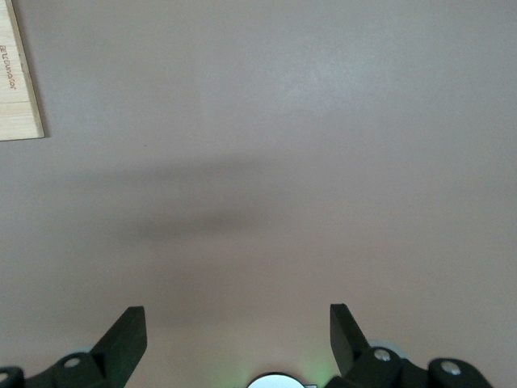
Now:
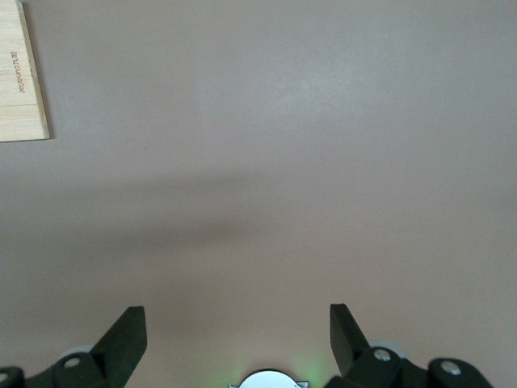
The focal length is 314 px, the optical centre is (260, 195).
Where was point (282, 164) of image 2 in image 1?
[289, 162]
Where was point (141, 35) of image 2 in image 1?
[137, 26]
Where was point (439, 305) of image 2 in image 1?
[455, 308]
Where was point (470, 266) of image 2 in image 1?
[489, 268]
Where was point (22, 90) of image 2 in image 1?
[13, 87]
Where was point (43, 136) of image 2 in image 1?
[37, 134]
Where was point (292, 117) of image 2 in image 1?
[299, 112]
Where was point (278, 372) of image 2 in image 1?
[285, 375]
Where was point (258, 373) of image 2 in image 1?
[264, 376]
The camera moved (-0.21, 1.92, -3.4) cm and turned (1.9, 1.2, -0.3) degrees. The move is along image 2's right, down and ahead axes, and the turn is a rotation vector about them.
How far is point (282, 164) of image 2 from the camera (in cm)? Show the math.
In image 1: (289, 162)
Lens distortion: small
Corrected for the turn = (289, 162) rotated by (-1.9, -1.2, 0.3) degrees = (282, 173)
Parallax in y = 173 - 164 = 9 px, too small to triangulate
Depth by eye: about 60.7 cm
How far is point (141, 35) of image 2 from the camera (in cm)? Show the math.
In image 1: (137, 26)
Lens distortion: small
Corrected for the turn = (137, 26) rotated by (-1.9, -1.2, 0.3) degrees = (132, 37)
Parallax in x = 132 - 141 = -9 px, too small to triangulate
Depth by eye: about 55.9 cm
